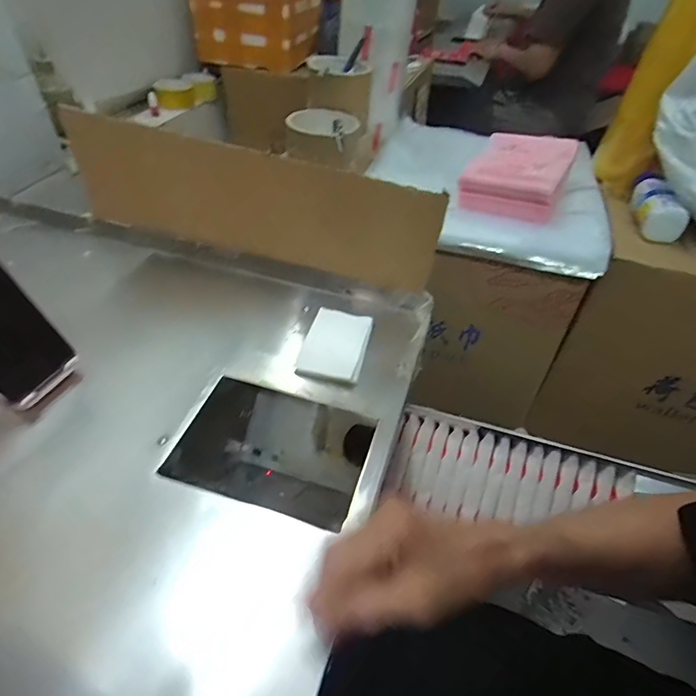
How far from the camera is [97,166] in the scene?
0.570m

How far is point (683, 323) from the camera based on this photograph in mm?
581

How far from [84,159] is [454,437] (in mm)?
567

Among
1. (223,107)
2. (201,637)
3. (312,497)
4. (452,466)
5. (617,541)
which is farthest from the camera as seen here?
(223,107)

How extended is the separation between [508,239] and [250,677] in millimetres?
770

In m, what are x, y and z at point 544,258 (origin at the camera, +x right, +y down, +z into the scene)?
(0.251, -0.114, 0.575)

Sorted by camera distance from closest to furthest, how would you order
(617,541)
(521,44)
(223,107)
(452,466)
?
1. (617,541)
2. (452,466)
3. (223,107)
4. (521,44)

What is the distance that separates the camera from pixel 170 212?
23.07 inches

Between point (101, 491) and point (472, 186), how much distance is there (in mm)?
672

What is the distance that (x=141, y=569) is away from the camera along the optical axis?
0.674 m

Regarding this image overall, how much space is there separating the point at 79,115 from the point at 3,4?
0.325 meters

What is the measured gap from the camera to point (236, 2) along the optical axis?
103.1 centimetres

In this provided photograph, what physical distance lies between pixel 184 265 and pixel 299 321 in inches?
7.02

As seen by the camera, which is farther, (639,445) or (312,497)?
(639,445)

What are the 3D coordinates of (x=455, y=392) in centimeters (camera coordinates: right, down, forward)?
(18.3, 7.6, 77.0)

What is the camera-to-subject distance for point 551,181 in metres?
0.574

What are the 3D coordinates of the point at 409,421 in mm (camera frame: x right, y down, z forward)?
(69, 82, 502)

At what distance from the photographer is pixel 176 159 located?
53.7 cm

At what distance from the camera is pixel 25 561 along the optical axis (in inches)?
22.64

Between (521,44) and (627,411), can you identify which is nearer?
(627,411)

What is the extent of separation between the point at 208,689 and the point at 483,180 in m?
0.837

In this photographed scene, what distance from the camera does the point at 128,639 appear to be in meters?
0.651

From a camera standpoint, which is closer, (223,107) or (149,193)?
(149,193)
